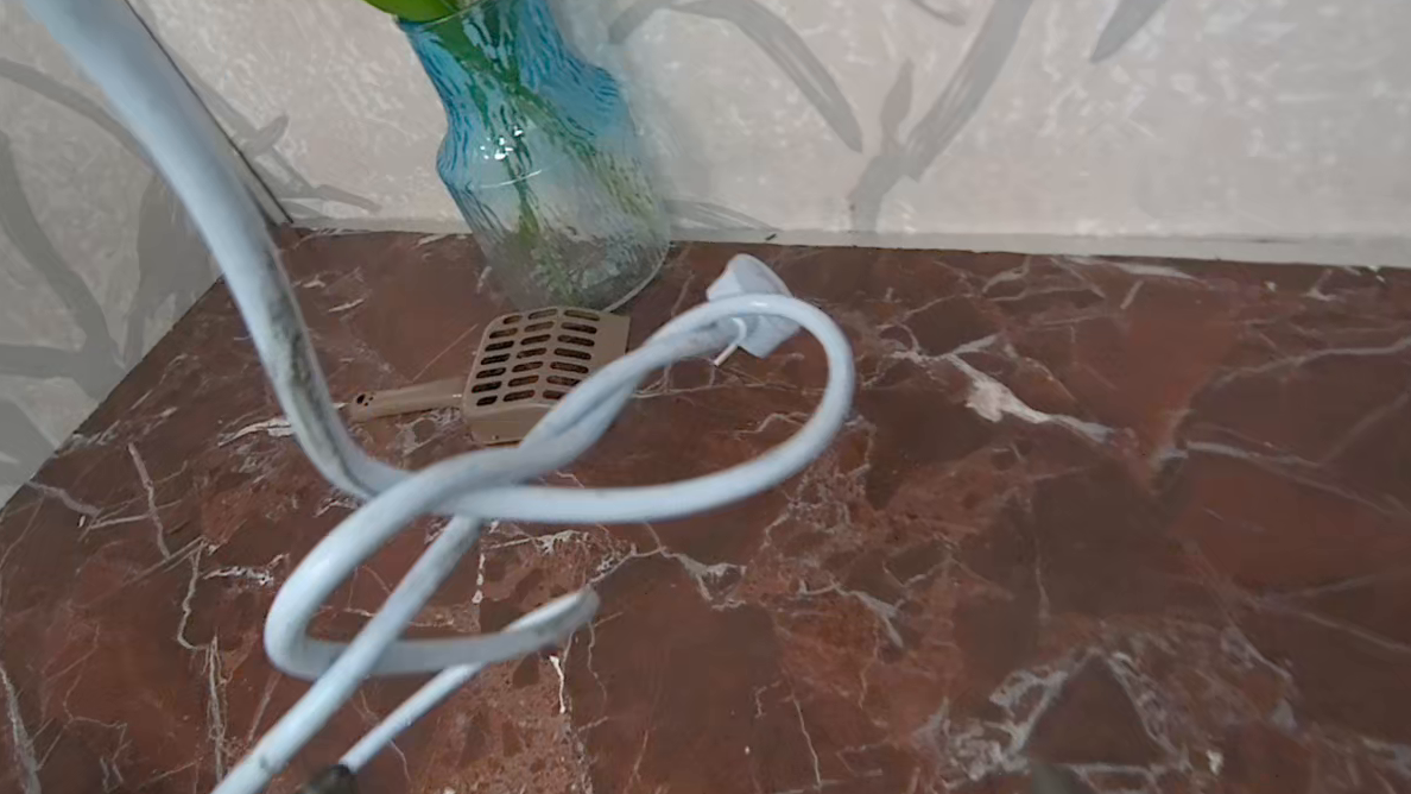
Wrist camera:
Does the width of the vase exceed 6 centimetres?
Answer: Yes.
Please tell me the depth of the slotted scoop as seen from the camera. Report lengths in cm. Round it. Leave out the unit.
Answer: 50
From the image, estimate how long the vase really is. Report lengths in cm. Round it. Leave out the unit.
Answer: 19
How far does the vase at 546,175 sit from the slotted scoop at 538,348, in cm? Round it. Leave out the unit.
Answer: 10
